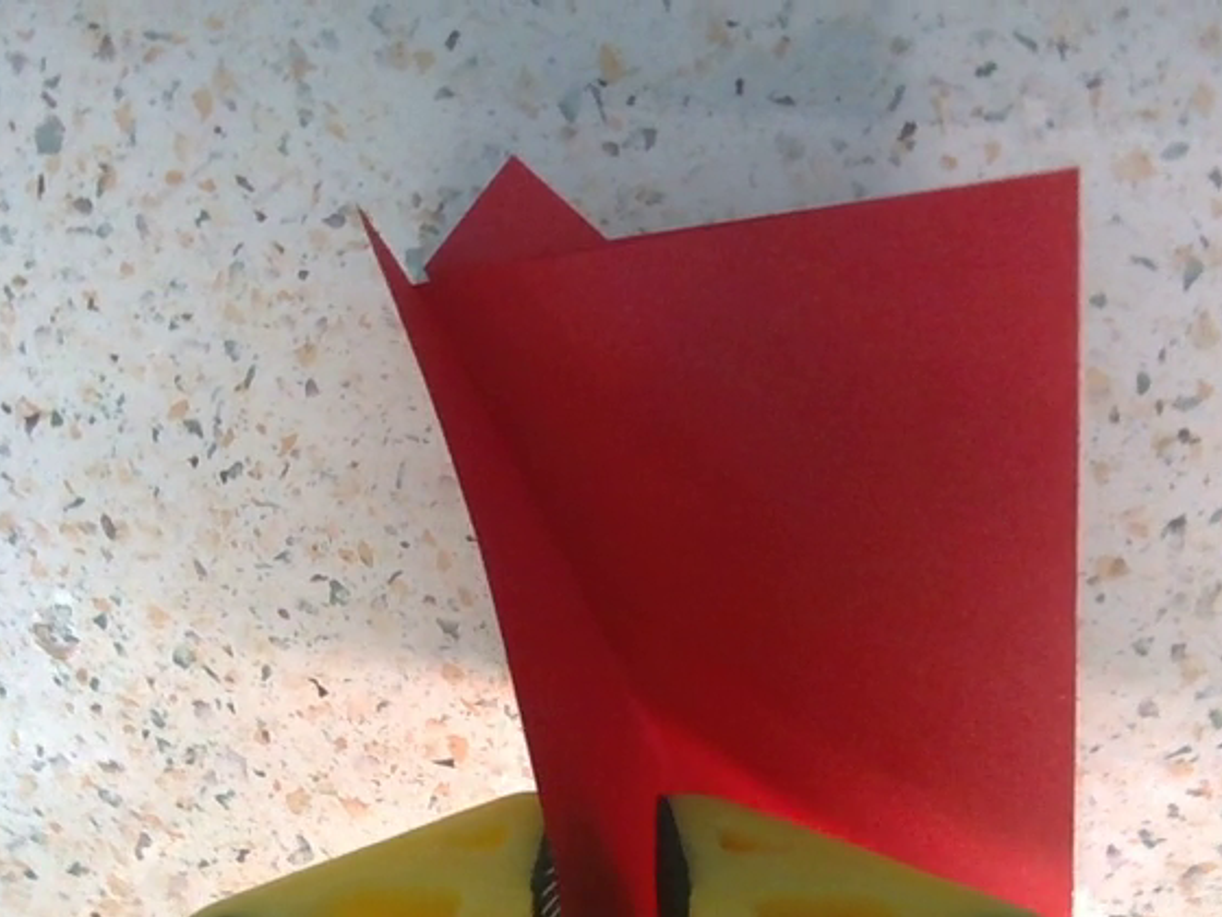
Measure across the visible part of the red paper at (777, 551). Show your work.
True size: about 6.9 cm
Edge pixels: (503, 625), (1075, 472)
Size in pixels = sqrt((1075 - 503)^2 + (625 - 472)^2) = 592 px
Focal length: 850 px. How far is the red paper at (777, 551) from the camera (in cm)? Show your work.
Distance = focal length * true size / size in pixels = 850 * 6.9 / 592 = 9.9 cm
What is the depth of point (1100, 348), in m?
0.101
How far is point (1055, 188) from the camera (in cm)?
9.7
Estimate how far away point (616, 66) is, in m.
0.103
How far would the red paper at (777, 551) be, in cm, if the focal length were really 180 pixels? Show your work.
Distance = focal length * true size / size in pixels = 180 * 6.9 / 592 = 2.1 cm
